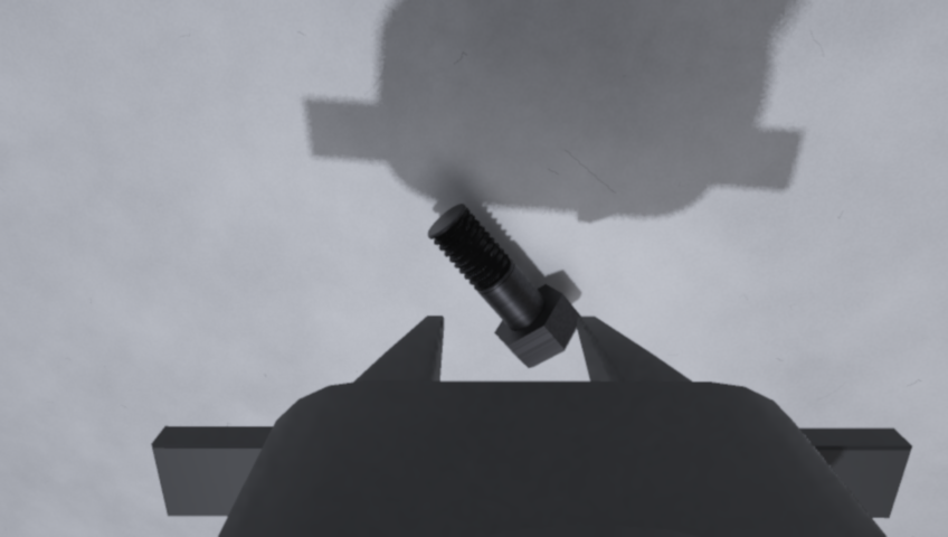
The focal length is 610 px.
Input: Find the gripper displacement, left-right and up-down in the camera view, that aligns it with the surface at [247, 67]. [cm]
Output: left 7.9, up 6.2
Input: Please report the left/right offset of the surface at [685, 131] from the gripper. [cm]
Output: right 5.3
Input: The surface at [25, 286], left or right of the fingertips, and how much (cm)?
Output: left 18.9
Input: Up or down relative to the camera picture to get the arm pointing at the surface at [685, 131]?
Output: up
